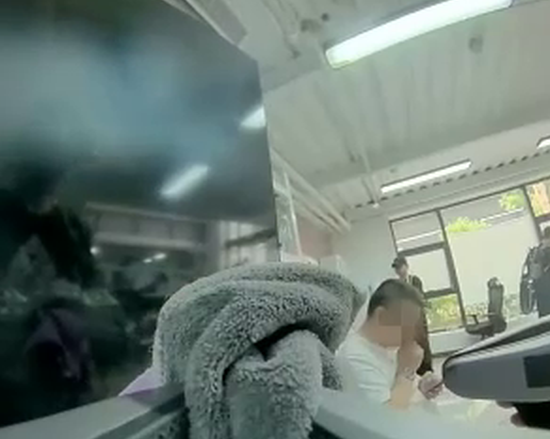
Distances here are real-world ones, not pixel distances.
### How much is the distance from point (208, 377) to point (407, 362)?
121.0 cm

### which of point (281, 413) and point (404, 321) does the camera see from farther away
point (404, 321)

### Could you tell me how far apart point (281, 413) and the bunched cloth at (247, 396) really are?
1.2 cm

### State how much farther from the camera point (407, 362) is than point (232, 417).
94.7 cm

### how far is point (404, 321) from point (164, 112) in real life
108.1 cm

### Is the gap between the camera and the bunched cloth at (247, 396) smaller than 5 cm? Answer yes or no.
no

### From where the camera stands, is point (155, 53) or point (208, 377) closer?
point (208, 377)

